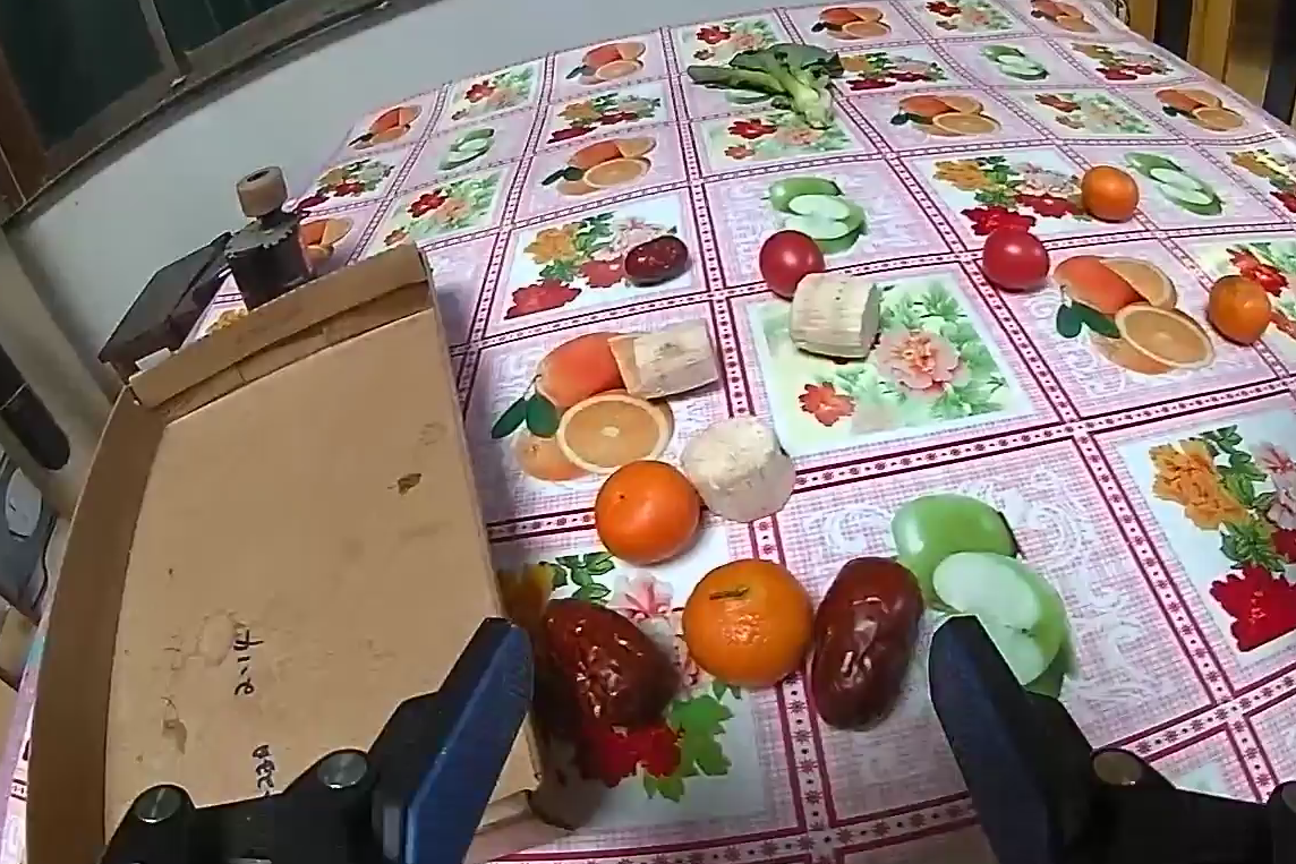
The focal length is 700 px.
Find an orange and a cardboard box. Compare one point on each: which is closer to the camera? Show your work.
Orange: at (748, 621), depth: about 17.8 cm
Cardboard box: at (275, 570), depth: about 23.4 cm
Depths: 17.8 < 23.4
Closer to the camera: orange
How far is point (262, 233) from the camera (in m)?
0.368
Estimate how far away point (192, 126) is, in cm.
114.0
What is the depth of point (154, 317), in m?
1.130
